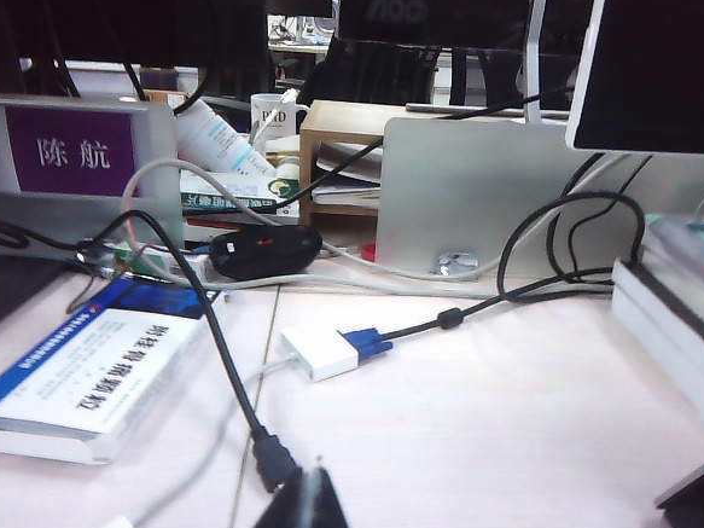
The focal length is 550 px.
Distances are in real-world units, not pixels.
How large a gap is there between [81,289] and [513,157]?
0.429 m

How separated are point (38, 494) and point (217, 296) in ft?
0.692

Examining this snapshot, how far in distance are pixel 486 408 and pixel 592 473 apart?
78 millimetres

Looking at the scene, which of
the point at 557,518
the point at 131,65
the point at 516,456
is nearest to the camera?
the point at 557,518

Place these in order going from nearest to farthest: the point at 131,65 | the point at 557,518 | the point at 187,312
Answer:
the point at 557,518 < the point at 187,312 < the point at 131,65

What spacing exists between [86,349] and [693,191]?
0.540m

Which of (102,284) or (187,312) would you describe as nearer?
(187,312)

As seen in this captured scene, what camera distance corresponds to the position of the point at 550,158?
20.78 inches

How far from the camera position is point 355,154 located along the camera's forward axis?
593mm

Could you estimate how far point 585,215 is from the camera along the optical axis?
53.9 centimetres

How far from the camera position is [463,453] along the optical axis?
1.141 feet

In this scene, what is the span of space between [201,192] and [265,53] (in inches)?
6.53

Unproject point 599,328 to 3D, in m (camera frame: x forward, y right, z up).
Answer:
(0.501, 0.228, -0.059)

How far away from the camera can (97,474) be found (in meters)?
0.321

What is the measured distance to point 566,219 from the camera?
543 millimetres

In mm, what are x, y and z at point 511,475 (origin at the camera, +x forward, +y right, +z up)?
(333, 97, -129)

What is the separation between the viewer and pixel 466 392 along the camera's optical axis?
405 mm

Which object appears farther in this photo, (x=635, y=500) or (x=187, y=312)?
(x=187, y=312)

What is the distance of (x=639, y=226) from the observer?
1.607 ft

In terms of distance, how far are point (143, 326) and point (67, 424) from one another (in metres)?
0.110

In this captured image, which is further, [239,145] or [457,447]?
[239,145]

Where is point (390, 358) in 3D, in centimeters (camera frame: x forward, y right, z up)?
(44.1, 3.1, -7.6)

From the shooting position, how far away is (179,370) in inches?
16.12
